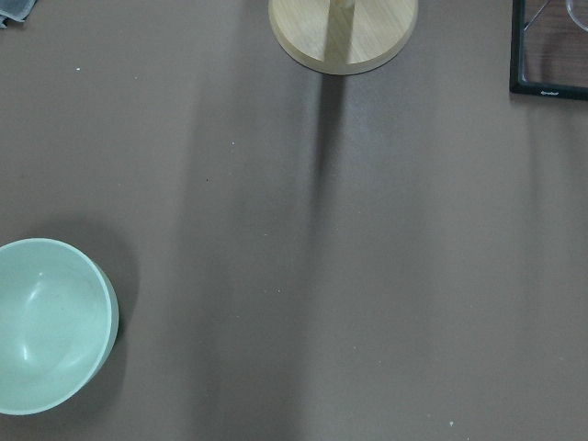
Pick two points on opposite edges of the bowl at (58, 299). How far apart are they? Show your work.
Actual size ≈ 12.4 cm
Edge pixels: (59, 242), (59, 403)
Size in the image = 403 − 242 = 161 px
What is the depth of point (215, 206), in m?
0.40
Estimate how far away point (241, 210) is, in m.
0.40
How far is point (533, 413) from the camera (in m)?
0.36
